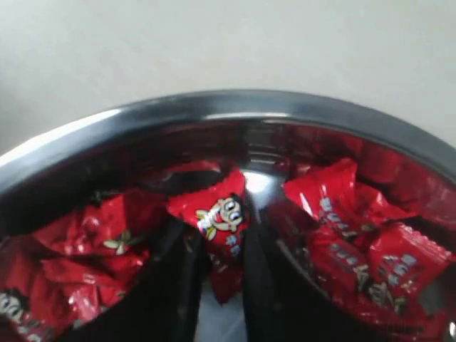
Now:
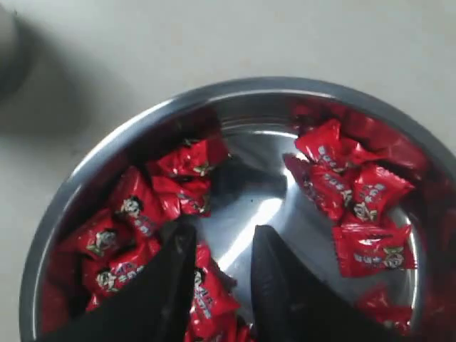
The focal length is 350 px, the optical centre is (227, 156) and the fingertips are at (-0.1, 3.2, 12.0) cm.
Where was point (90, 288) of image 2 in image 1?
out of view
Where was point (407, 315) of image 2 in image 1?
out of view
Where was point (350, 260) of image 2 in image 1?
out of view
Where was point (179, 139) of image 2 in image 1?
[89, 190]
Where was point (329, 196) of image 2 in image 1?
[336, 276]
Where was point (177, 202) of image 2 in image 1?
[93, 293]
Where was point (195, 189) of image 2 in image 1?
[122, 268]
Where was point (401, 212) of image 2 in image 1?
[435, 292]
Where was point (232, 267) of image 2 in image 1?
out of view
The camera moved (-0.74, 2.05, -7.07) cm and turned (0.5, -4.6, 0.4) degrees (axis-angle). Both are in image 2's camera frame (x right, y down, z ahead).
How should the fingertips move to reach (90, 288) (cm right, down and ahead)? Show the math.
Match in image 1: out of view, so can't triangulate
Estimated depth ≈ 18.5 cm
Right of the camera = (x - centre x) × depth / focal length = (90 - 227) × 18.5 / 350 = -7.2 cm
Down from the camera = (y - centre y) × depth / focal length = (288 - 156) × 18.5 / 350 = 7.0 cm
From the fingertips = (right, down, depth) - fingertips = (-7.2, 7.0, 18.5) - (-0.1, 3.2, 12.0) = (-7.1, 3.8, 6.5) cm
Between the fingers? no
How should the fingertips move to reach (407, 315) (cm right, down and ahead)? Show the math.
Match in image 1: out of view, so can't triangulate
Estimated depth ≈ 20.4 cm
Right of the camera = (x - centre x) × depth / focal length = (407 - 227) × 20.4 / 350 = 10.5 cm
Down from the camera = (y - centre y) × depth / focal length = (315 - 156) × 20.4 / 350 = 9.3 cm
From the fingertips = (right, down, depth) - fingertips = (10.5, 9.3, 20.4) - (-0.1, 3.2, 12.0) = (10.6, 6.1, 8.4) cm
Between the fingers? no
